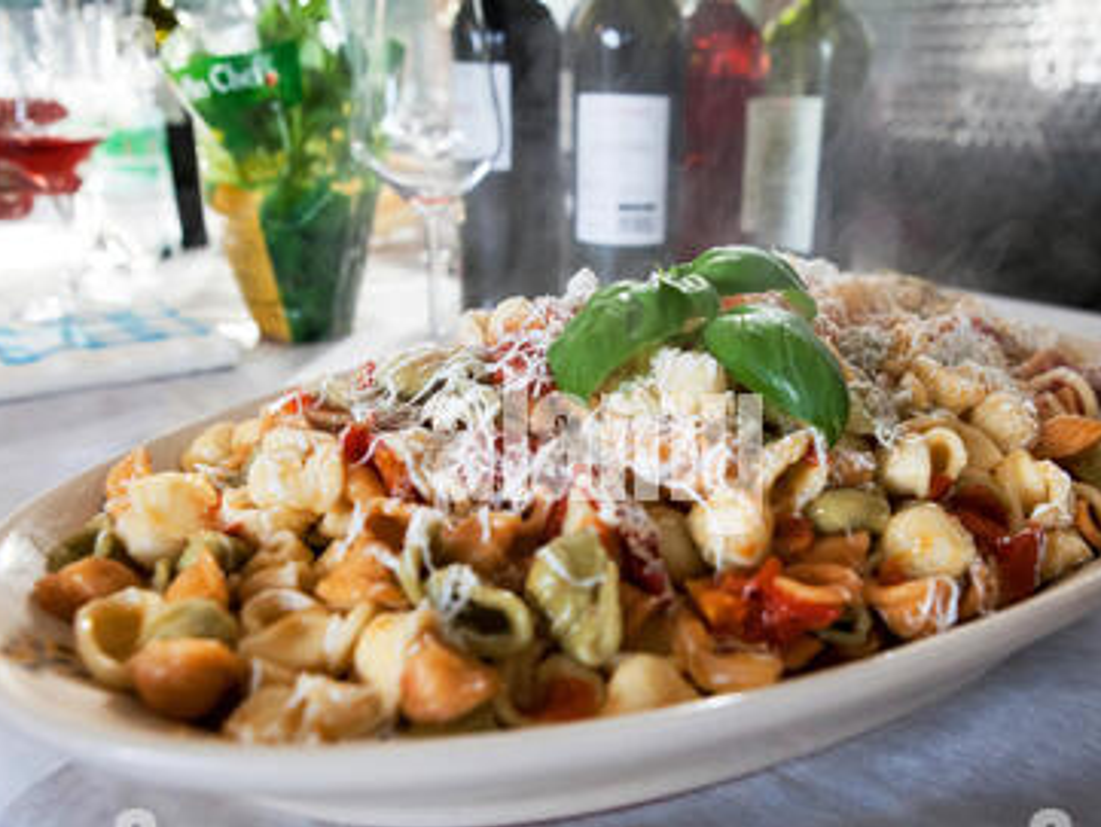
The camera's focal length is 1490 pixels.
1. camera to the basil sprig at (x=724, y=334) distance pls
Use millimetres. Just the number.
556
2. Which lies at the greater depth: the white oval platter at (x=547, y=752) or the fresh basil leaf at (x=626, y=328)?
fresh basil leaf
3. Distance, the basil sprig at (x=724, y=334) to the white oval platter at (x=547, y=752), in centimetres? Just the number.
19.7
